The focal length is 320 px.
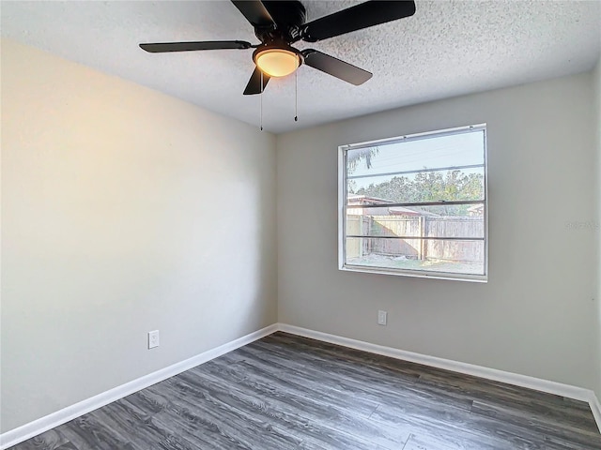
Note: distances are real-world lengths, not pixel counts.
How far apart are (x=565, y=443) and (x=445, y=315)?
1096 mm

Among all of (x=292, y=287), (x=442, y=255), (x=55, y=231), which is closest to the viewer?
(x=55, y=231)

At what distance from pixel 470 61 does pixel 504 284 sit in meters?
1.70

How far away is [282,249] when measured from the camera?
3.83m

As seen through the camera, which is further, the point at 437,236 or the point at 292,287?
the point at 292,287

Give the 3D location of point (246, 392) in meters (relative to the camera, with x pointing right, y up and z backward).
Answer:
(-0.41, -1.27, -2.44)

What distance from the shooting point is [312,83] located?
8.18ft

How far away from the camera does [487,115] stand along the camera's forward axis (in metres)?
2.61

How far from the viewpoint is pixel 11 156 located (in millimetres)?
1876

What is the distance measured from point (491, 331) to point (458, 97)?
196 centimetres

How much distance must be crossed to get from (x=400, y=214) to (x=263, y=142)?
1733 mm

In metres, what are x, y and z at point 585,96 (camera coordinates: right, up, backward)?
(2.02, 0.92, -2.28)

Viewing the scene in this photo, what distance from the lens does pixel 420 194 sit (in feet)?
9.82

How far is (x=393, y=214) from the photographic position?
3145mm

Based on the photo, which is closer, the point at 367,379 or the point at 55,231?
the point at 55,231

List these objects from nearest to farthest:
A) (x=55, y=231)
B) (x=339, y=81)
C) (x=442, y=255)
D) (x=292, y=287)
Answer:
(x=55, y=231)
(x=339, y=81)
(x=442, y=255)
(x=292, y=287)

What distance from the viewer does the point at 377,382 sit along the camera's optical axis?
2576 mm

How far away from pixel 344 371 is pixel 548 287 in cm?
172

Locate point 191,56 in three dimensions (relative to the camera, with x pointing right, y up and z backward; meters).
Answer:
(-0.71, 1.10, -2.09)

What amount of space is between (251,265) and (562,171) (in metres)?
2.85

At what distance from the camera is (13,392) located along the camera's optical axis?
1.89 meters

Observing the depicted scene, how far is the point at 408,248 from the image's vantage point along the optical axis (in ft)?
10.0

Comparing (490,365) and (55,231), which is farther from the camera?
(490,365)
